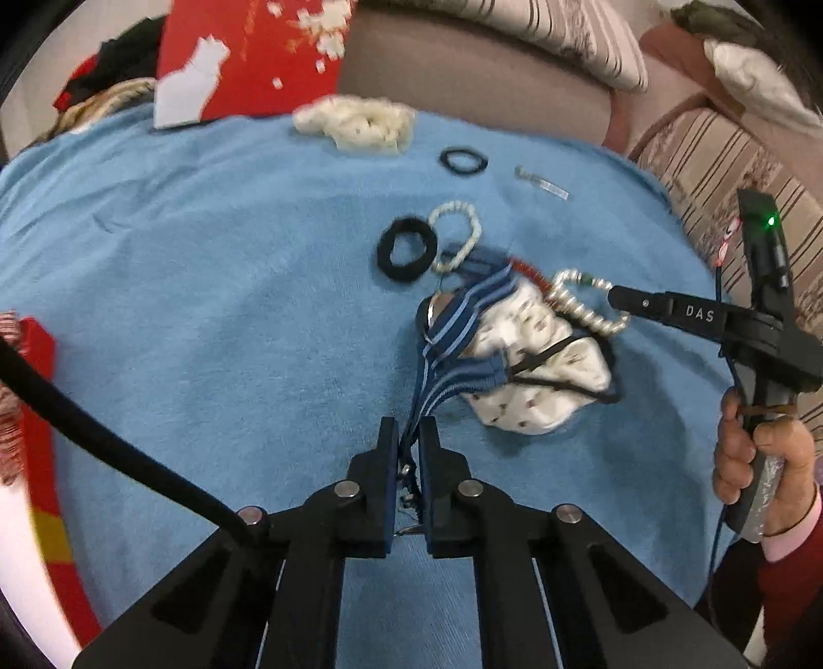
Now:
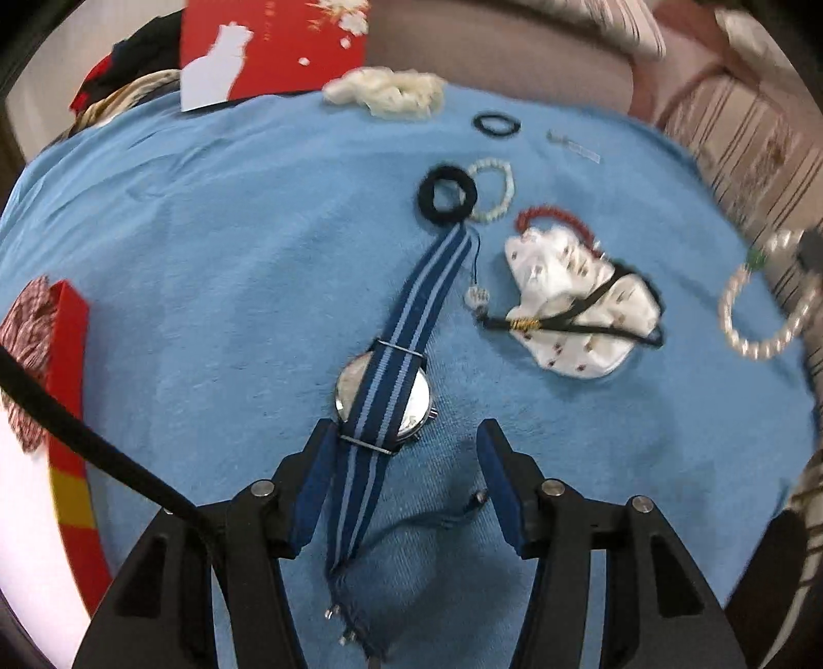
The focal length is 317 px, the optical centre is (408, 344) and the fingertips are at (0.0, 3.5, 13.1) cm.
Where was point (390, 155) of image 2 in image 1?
[351, 198]
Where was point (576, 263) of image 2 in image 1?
[534, 318]
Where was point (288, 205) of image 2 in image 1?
[244, 252]
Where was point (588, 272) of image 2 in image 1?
[545, 327]
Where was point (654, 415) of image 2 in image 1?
[597, 468]
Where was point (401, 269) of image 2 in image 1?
[353, 329]
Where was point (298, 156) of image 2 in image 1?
[259, 194]
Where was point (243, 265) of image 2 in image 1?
[198, 317]
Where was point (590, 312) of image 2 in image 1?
[540, 371]
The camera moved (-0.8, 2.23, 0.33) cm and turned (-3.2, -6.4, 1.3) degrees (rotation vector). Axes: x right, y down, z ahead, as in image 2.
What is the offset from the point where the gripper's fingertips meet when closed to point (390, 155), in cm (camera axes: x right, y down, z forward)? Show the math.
In image 1: (351, 198)
Lens distortion: too large to triangulate
Depth by eye ≈ 20.2 cm
Right of the camera ≈ -1.4 cm
Down from the camera ≈ -13.8 cm
Offset = (right, down, depth) − fingertips = (-1.4, -13.8, 20.2) − (0.0, 3.5, 13.1) = (-1.4, -17.3, 7.1) cm
Between the fingers? no
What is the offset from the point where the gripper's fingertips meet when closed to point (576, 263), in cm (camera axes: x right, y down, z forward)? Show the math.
In image 1: (534, 318)
Lens distortion: too large to triangulate
Depth by eye ≈ 15.1 cm
Right of the camera ≈ 9.1 cm
Down from the camera ≈ -4.4 cm
Offset = (right, down, depth) − fingertips = (9.1, -4.4, 15.1) − (0.0, 3.5, 13.1) = (9.1, -7.9, 2.0) cm
Between the fingers? no
